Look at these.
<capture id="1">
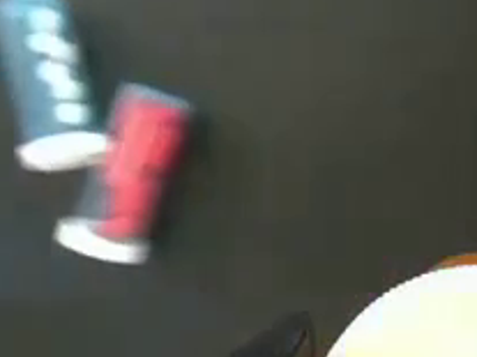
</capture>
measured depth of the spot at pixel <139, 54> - 308 mm
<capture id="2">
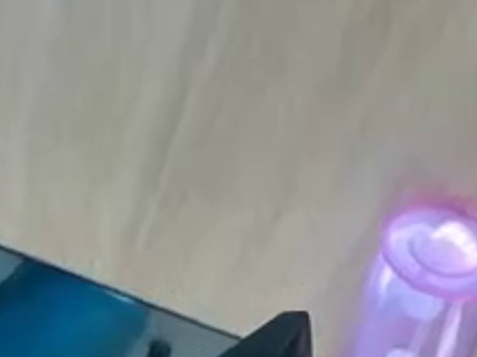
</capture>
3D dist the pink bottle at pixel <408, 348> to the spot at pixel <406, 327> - 5 mm
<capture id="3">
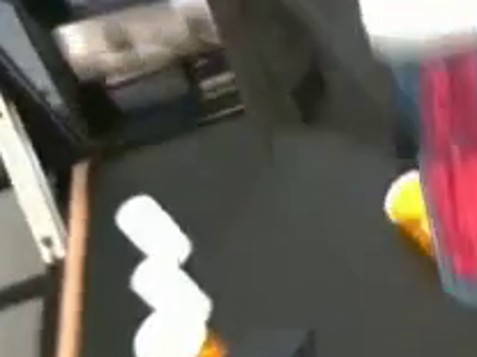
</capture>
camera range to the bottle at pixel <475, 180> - 120 mm
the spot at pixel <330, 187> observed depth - 619 mm
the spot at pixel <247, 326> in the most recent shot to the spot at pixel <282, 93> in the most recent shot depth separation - 376 mm
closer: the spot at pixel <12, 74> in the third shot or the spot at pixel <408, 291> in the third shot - The spot at pixel <408, 291> in the third shot
